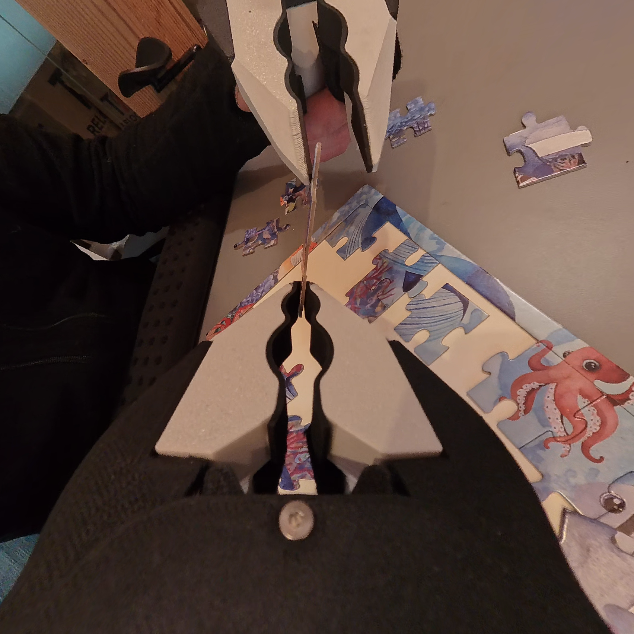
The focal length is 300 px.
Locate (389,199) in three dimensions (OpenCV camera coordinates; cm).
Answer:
(6.0, -9.9, 25.5)

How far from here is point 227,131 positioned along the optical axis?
0.299m

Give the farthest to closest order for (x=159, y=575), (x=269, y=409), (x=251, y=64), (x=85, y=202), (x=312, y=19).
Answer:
(x=85, y=202)
(x=312, y=19)
(x=251, y=64)
(x=269, y=409)
(x=159, y=575)

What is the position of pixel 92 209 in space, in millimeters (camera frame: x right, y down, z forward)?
(-266, -127, 338)

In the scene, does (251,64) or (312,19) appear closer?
(251,64)

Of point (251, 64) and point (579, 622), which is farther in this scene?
point (251, 64)

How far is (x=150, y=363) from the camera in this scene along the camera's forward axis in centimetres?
30.4

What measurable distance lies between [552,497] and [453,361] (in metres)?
0.075

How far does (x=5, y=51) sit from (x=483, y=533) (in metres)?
2.614

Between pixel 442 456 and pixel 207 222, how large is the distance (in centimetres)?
35.9

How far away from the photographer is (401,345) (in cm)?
9.6

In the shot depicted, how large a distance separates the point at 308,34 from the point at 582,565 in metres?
0.288

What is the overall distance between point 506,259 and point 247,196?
28.9 centimetres

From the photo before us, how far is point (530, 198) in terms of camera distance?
0.655 feet

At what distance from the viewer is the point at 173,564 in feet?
0.143

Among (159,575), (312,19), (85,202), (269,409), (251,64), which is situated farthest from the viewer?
(85,202)

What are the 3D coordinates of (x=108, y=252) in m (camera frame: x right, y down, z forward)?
(-0.979, -0.305, 1.347)

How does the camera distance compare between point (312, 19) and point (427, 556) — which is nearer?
point (427, 556)

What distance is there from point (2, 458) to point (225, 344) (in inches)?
11.18

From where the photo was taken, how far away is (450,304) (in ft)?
0.657

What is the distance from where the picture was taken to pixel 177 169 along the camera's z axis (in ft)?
1.065

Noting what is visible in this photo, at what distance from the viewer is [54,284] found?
0.296 metres

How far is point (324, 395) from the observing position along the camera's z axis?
0.077 meters
